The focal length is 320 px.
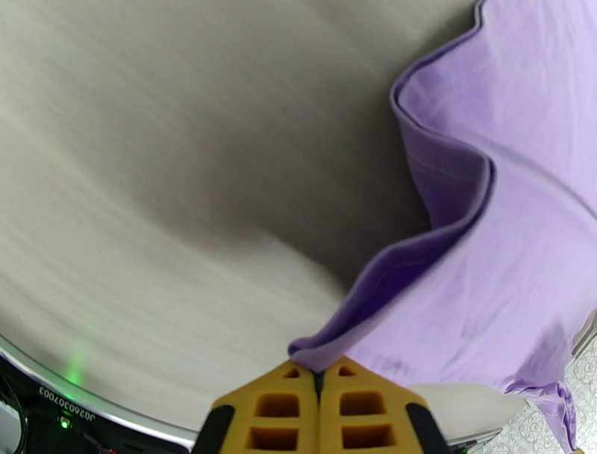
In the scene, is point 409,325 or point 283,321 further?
point 409,325

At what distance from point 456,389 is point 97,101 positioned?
33.3 cm

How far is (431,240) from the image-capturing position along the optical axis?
0.10 m

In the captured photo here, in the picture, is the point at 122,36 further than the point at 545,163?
No

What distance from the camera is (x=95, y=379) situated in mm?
122

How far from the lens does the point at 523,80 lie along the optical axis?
11.7cm

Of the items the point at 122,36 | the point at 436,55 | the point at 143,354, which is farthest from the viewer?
the point at 143,354

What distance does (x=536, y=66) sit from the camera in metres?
0.12

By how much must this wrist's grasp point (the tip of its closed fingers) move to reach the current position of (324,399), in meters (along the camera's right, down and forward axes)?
(0.002, -0.007, -0.026)

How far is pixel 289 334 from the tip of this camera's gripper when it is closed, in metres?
0.05

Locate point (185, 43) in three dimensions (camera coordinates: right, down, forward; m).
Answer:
(-0.038, -0.056, 0.080)

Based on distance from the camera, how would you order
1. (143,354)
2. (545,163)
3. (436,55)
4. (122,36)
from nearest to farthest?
(122,36) → (436,55) → (143,354) → (545,163)

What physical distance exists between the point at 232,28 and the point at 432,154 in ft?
0.27

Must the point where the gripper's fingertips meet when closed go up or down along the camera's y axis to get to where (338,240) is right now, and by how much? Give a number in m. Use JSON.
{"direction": "up", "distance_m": 0.041}

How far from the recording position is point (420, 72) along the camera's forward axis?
10.2 centimetres

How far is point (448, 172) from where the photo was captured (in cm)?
10.7

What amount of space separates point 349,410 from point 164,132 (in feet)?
0.32

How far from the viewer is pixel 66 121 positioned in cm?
7.6

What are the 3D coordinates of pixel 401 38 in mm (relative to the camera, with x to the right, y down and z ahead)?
(35, -68, 98)

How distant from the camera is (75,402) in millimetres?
127

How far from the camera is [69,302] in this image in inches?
4.01

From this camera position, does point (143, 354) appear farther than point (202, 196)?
Yes

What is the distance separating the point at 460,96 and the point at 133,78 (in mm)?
124

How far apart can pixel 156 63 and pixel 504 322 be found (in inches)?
11.02

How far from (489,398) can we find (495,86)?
39.0cm

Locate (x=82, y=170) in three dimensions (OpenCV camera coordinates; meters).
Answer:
(-0.078, -0.018, 0.085)

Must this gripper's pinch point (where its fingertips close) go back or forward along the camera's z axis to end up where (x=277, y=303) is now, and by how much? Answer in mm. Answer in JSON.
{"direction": "forward", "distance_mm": 41}
